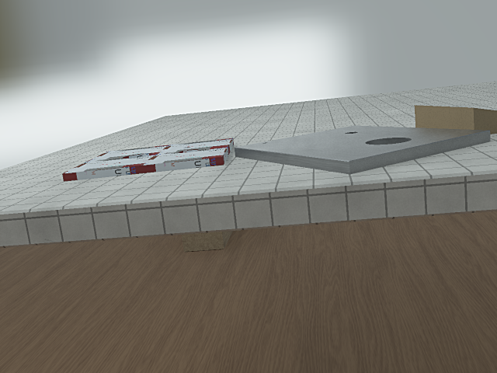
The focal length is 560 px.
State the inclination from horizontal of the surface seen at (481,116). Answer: Approx. 90°.
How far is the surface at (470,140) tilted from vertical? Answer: Approx. 0°.
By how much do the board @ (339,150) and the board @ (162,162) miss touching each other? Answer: Approx. 0.9 centimetres.
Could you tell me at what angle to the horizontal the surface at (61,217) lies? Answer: Approx. 90°.
